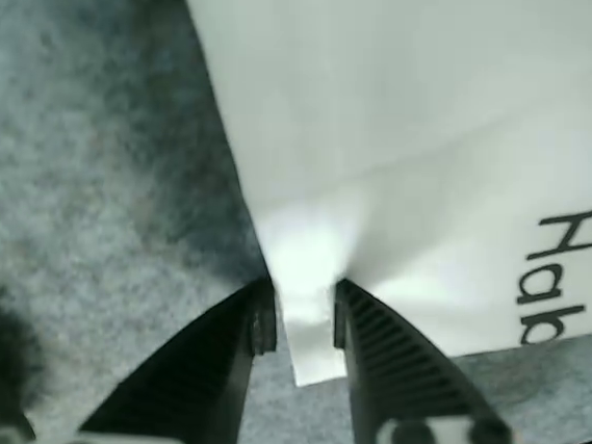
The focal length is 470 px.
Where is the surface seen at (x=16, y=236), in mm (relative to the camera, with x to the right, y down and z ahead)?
(-58, 3, 100)

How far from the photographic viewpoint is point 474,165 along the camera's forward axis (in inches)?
4.62

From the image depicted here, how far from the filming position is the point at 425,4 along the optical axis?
9.5cm

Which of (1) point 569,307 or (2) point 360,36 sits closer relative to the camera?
(2) point 360,36

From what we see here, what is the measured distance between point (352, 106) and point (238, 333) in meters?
0.057

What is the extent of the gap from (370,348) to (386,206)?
0.037 m

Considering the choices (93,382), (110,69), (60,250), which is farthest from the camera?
(93,382)

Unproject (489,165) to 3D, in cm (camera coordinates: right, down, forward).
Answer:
(4.9, -1.4, 11.8)

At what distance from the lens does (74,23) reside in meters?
0.077

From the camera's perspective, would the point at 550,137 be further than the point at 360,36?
Yes

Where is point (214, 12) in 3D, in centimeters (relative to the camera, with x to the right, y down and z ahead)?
(-1.5, -3.8, 8.6)

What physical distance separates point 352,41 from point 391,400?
2.81 inches

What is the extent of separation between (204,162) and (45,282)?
1.86 inches

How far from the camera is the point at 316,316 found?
0.134m

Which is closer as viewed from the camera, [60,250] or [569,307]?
[60,250]

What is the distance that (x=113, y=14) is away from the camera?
77 mm

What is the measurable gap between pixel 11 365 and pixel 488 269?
0.134 meters

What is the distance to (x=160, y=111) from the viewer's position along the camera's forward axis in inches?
3.53

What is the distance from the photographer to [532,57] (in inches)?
4.15

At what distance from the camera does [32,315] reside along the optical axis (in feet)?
0.378

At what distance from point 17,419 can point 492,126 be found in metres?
0.137

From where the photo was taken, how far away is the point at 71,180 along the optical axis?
94 mm

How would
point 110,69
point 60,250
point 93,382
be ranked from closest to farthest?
point 110,69 < point 60,250 < point 93,382
